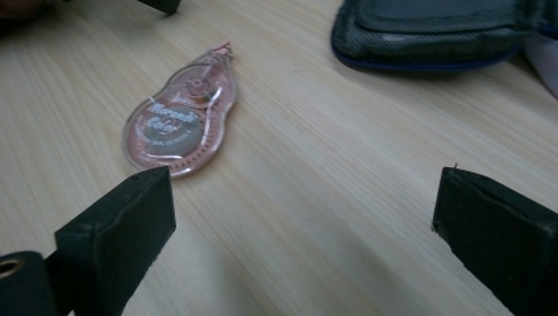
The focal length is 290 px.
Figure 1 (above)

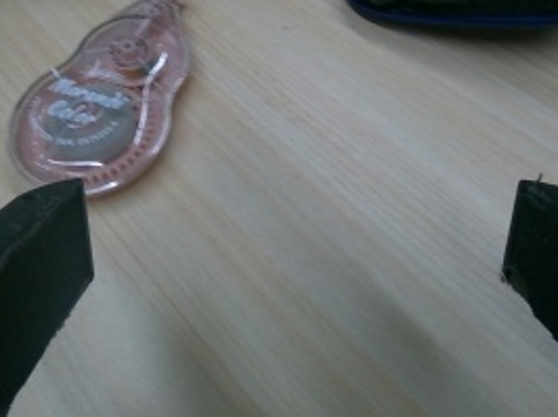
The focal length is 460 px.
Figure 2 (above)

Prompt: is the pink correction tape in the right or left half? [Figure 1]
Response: Left

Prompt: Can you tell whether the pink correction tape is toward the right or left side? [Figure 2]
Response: Left

